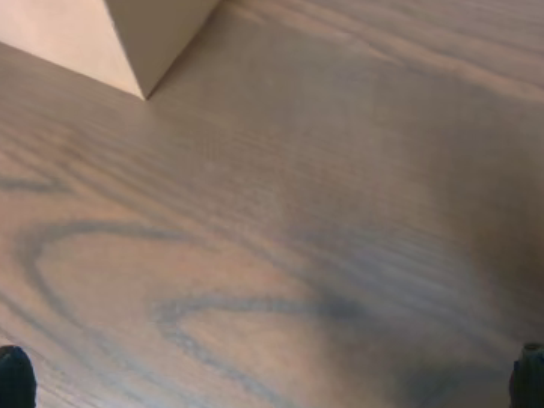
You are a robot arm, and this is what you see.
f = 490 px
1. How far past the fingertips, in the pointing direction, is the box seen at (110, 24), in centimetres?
approx. 22.0 centimetres
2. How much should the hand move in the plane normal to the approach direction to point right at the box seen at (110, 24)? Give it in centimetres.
left: 9.1 centimetres / up: 5.0 centimetres
